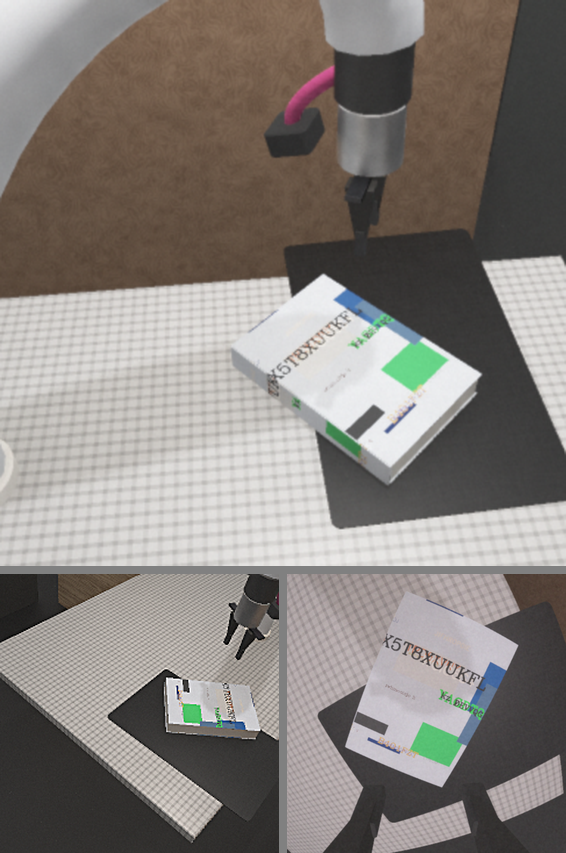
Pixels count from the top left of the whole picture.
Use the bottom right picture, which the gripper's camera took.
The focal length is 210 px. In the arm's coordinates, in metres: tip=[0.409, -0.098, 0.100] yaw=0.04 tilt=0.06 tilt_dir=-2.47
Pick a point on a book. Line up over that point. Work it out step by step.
Book: at (428, 690)
Spot straight below the gripper: (428, 703)
Offset right in the image ≈ 0.001 m
Offset up in the image ≈ 0.017 m
Image right, in the arm's axes = (cos(yaw), sin(yaw)) = (cos(0.04), sin(0.04)) = (0.999, 0.040)
Image up, in the arm's axes = (-sin(yaw), cos(yaw)) = (-0.040, 0.999)
Move = offset right × image right + offset up × image up = 0.001 × (0.999, 0.040) + 0.017 × (-0.040, 0.999) = (0.000, 0.017) m
Target = tip + move = (0.409, -0.098) + (0.000, 0.017) = (0.409, -0.081) m
Length of the move = √(0.000² + 0.017²) = 0.017 m
Lined up before the move (within 0.02 m)? 0.017 < 0.02, so yes
